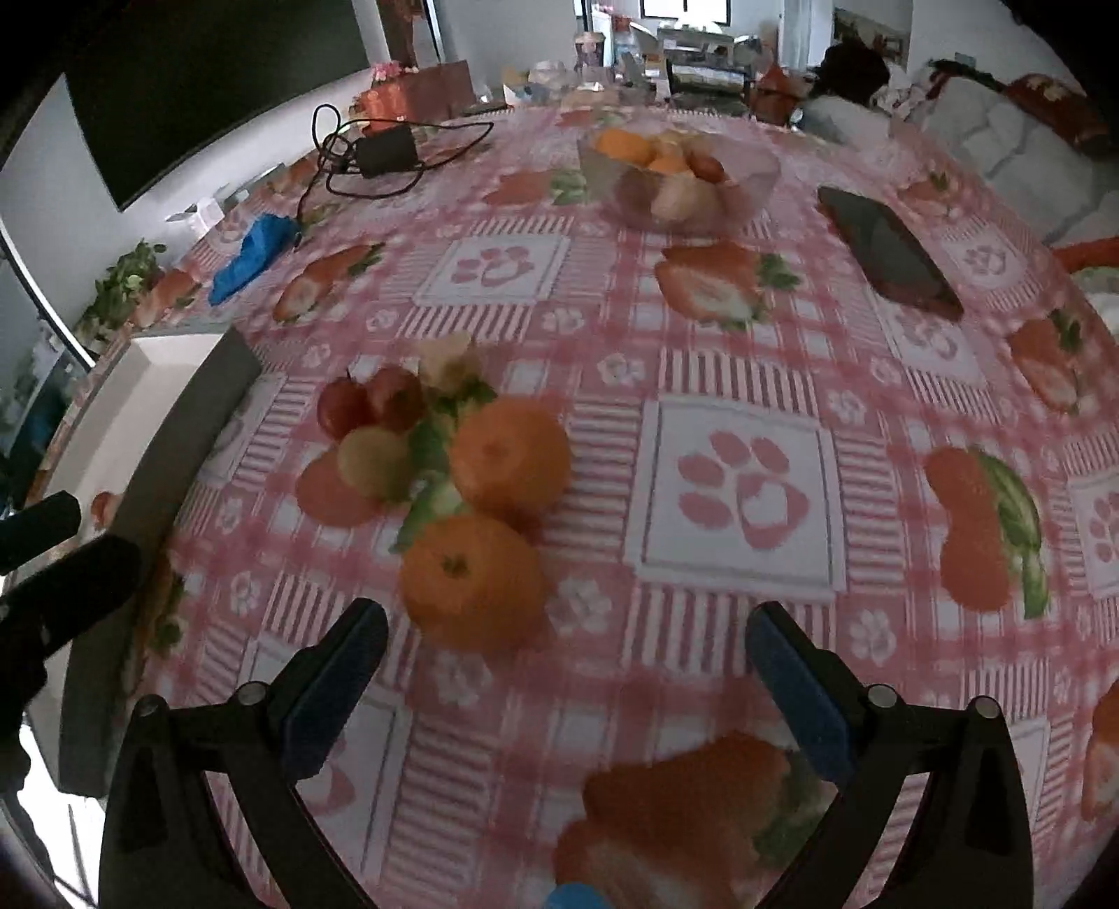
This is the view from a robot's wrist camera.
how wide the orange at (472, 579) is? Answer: Approx. 3.8cm
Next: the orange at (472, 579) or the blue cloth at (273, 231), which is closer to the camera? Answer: The orange
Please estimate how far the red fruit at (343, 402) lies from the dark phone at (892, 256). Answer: Approx. 32.9cm
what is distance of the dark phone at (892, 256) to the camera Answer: Approx. 19.7cm
